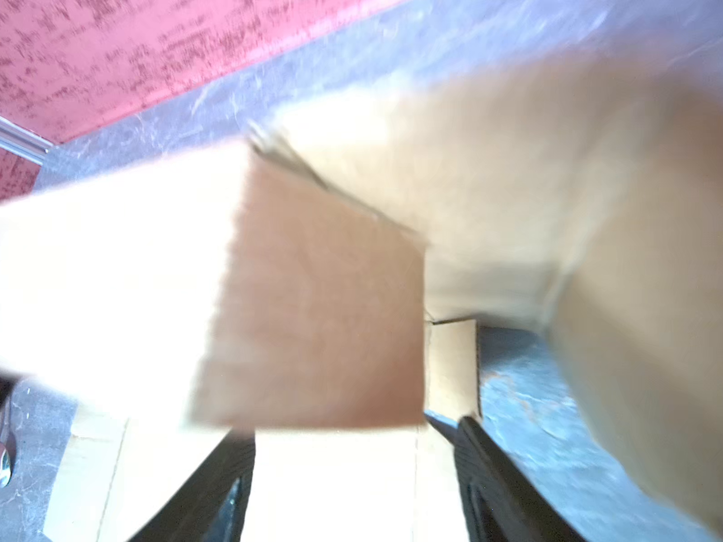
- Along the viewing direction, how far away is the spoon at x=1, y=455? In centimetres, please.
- 33.7 centimetres
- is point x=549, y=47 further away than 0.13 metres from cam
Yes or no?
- Yes
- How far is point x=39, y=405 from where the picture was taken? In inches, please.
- 13.3 inches
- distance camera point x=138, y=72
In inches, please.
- 16.0 inches
